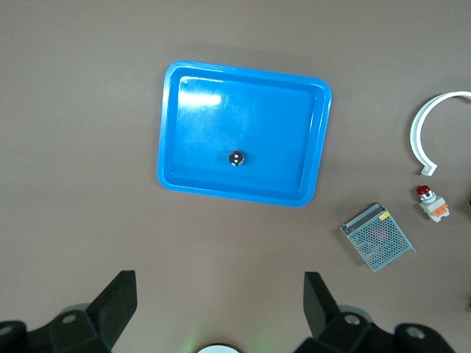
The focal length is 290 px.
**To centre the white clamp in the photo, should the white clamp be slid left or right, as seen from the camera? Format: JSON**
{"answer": "left"}

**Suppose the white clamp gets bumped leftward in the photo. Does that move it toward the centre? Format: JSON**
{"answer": "yes"}

